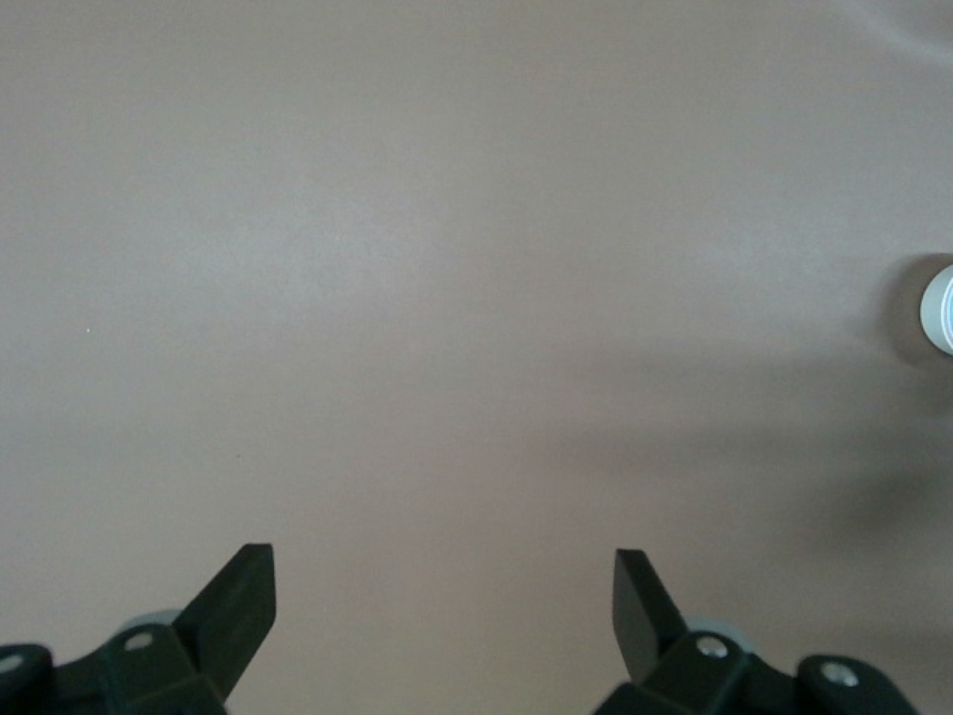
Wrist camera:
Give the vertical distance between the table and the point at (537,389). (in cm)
0.0
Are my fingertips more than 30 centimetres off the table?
Yes.
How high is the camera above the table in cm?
60.0
